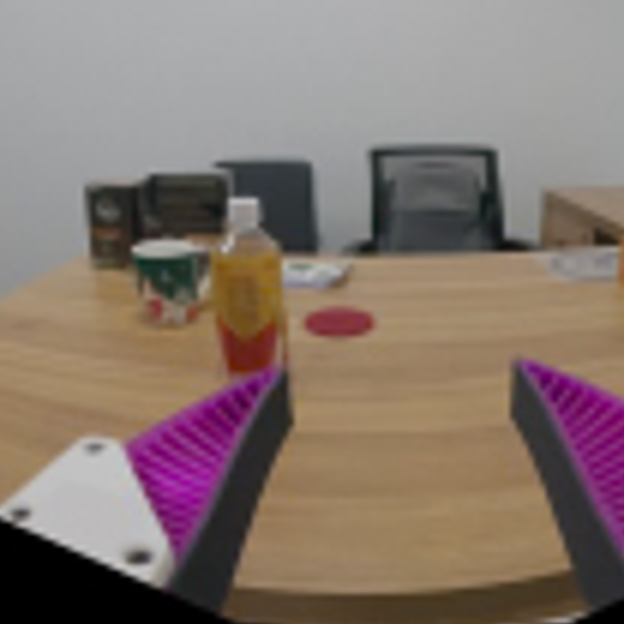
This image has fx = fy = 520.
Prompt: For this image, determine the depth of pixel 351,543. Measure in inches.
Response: 12.5

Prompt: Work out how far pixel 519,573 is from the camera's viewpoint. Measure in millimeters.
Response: 271

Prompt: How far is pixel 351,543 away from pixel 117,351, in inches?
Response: 14.8

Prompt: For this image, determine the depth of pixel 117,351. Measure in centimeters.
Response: 58.4

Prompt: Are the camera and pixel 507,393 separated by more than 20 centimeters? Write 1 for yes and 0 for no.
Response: 1

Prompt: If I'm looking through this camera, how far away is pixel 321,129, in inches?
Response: 72.2

